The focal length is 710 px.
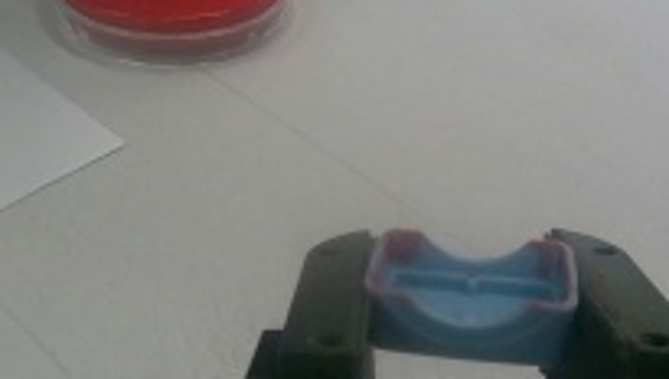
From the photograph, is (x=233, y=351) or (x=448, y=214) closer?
(x=233, y=351)

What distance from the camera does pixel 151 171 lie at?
7.78 inches

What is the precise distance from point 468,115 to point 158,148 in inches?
3.70

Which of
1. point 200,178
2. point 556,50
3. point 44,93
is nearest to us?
point 200,178

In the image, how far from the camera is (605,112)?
9.03 inches

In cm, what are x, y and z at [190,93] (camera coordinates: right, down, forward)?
(-4.3, -2.9, 22.4)

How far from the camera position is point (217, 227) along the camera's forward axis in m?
0.18

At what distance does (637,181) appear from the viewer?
0.20m

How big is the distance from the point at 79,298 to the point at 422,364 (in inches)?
3.12

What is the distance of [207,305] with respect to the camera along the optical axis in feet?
0.54

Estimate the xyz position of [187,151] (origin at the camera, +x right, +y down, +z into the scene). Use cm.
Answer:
(-4.0, -1.0, 20.4)

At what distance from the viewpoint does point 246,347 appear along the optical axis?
6.18 inches

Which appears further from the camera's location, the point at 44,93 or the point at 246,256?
the point at 44,93

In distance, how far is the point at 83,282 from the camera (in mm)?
169

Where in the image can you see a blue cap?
(465, 295)

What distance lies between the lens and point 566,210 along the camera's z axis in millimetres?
195

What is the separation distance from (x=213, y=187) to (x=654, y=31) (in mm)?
183

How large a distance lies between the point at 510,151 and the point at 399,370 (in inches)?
3.40
